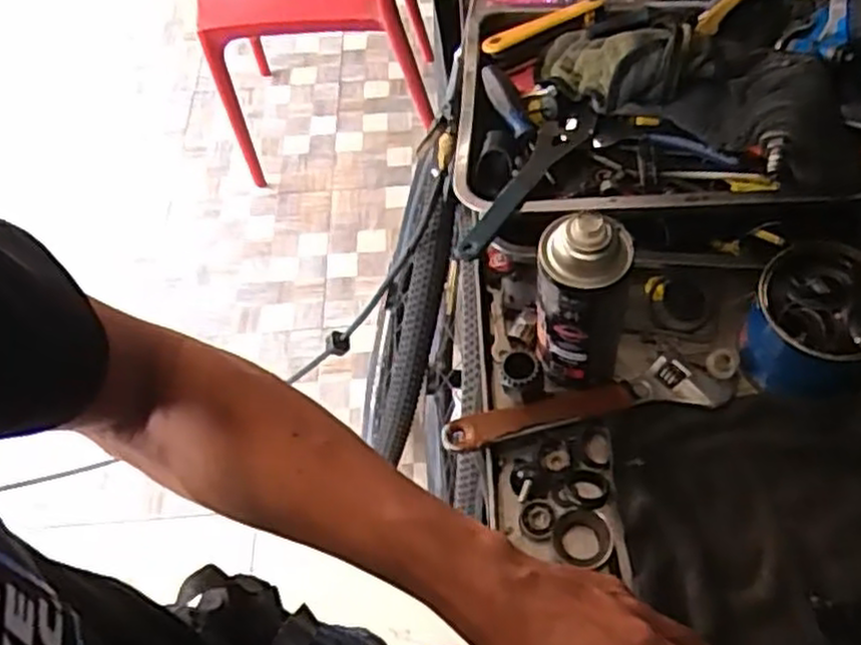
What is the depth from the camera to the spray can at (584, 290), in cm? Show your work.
Opposite edges: (587, 212), (581, 388)
Physical size across the view ≈ 13.0 cm
Size in the image = √((587 − 581)² + (388 − 212)²) = 176 px
Focal length ≈ 750 px
Depth = focal length × physical size ÷ size in the image = 750 × 13.0 ÷ 176 = 55.4 cm
